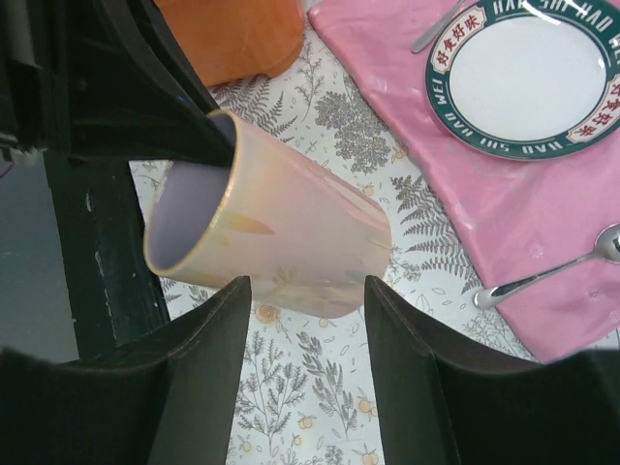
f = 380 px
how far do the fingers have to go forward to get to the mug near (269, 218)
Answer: 30 mm.
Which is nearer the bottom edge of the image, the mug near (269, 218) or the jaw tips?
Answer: The jaw tips.
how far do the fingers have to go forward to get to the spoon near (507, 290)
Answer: 110 mm.
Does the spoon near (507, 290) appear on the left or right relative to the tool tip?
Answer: Right.
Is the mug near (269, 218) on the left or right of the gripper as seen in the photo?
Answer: Left.
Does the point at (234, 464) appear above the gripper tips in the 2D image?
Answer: No.
